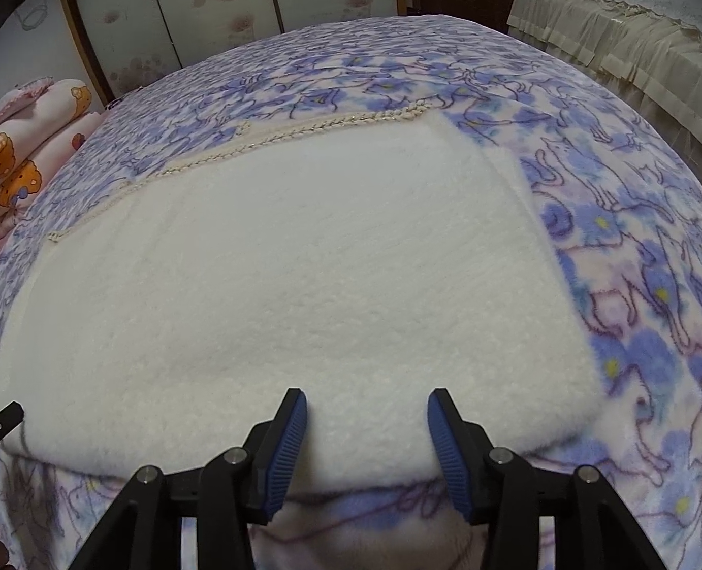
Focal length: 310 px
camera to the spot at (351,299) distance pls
About 0.154 metres
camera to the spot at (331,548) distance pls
About 0.104 metres
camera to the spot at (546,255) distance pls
About 0.151 metres
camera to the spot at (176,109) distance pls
About 0.494 metres
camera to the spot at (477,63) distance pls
About 0.403 metres
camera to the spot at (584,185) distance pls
About 0.203 metres
